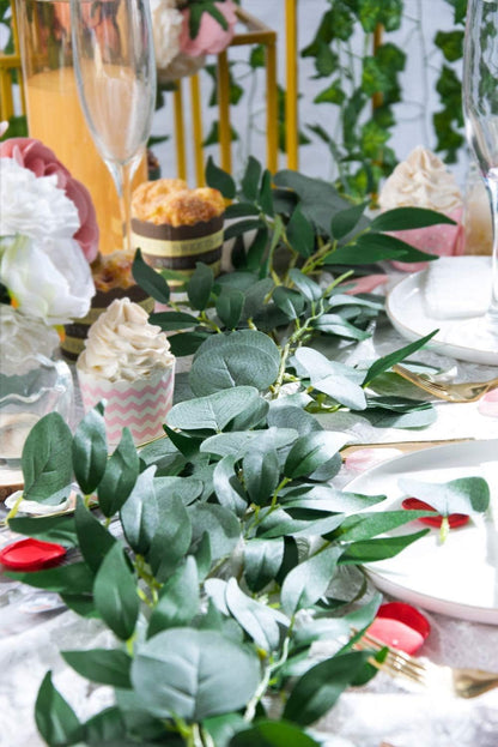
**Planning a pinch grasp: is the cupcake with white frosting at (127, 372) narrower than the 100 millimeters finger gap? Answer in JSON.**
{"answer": true}

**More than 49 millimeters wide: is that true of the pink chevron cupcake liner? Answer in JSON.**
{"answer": true}

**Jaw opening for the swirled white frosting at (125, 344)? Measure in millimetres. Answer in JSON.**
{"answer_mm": 60}

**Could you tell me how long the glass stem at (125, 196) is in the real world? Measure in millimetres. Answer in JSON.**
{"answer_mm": 75}

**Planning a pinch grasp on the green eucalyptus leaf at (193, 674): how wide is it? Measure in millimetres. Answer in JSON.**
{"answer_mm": 62}

